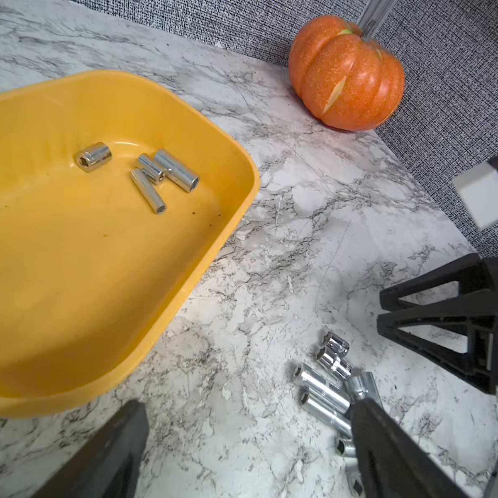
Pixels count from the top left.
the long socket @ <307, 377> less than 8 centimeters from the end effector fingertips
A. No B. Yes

A

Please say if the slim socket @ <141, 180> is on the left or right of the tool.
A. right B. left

B

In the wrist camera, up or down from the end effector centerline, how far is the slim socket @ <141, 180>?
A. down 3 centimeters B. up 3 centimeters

B

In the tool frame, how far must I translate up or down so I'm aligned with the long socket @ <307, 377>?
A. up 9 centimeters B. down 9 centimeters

B

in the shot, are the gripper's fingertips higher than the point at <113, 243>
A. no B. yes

A

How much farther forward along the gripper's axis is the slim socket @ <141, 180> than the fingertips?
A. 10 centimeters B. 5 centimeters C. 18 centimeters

C

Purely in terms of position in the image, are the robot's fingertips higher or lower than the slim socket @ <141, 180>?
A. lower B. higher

A

